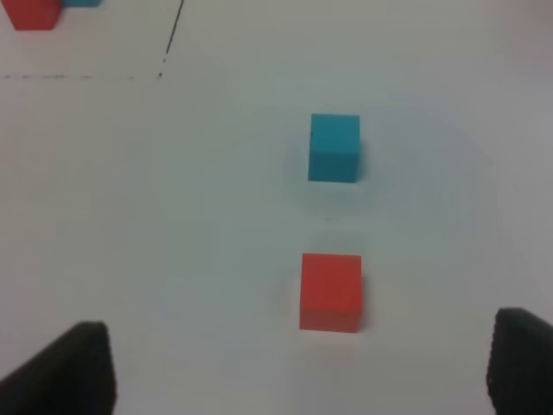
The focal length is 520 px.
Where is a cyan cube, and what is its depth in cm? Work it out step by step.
Position in the image: (334, 146)
Edges: (333, 182), (336, 115)
Span in the image = √((336 − 333)² + (182 − 115)²) = 67 px
Real span ≈ 5.5 cm
Depth = focal length × real span / span in the image = 520 × 5.5 / 67 = 42.7 cm
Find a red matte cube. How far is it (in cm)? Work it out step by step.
Position in the image: (331, 297)
Edges: (330, 330), (333, 255)
Span in the image = √((333 − 330)² + (330 − 255)²) = 75 px
Real span ≈ 5.1 cm
Depth = focal length × real span / span in the image = 520 × 5.1 / 75 = 35.4 cm
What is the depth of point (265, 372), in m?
0.35
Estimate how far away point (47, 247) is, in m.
0.40
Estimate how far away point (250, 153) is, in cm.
45.9
